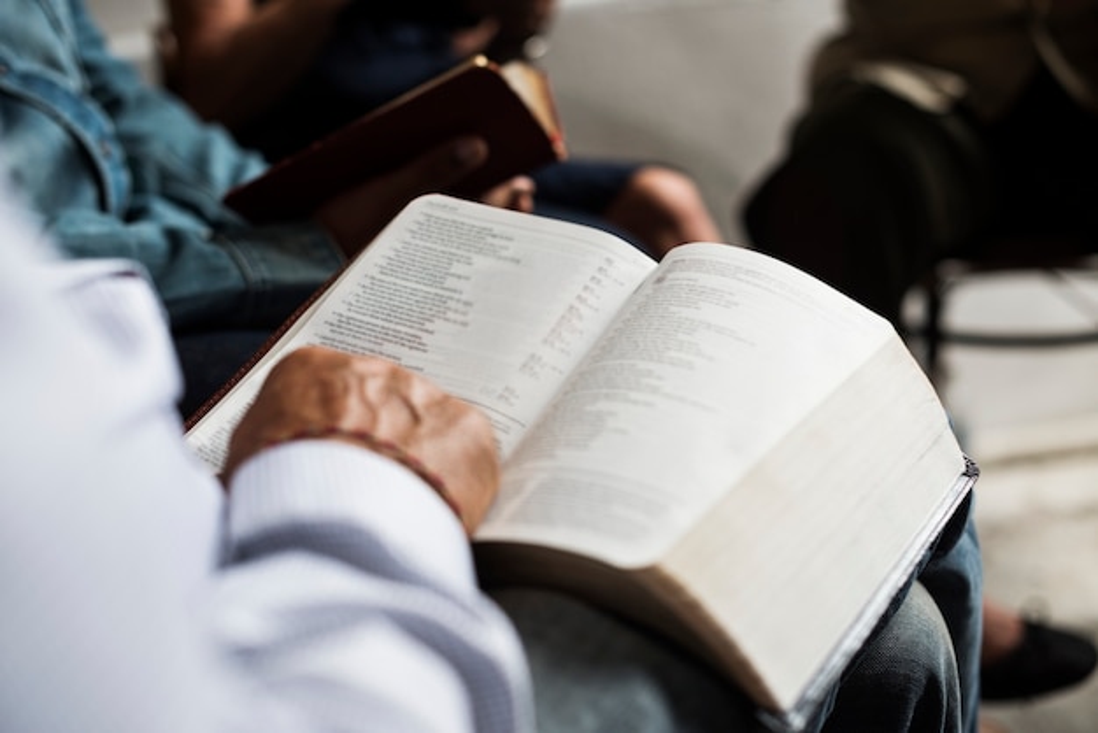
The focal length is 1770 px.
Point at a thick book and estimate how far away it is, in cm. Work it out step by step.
Position in the image: (662, 426)
Edge pixels: (341, 274), (919, 553)
Size in pixels = sqrt((919 - 341)^2 + (553 - 274)^2) = 642 px
True size: about 26.9 cm
Distance = focal length * true size / size in pixels = 1770 * 26.9 / 642 = 74.2 cm
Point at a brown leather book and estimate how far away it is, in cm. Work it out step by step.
Position in the image: (418, 130)
Edge pixels: (225, 200), (551, 99)
Size in pixels = sqrt((551 - 225)^2 + (200 - 99)^2) = 341 px
True size: about 20.1 cm
Distance = focal length * true size / size in pixels = 1770 * 20.1 / 341 = 104.3 cm
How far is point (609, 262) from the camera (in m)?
0.826
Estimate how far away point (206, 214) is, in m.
1.154
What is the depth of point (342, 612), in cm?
62.6
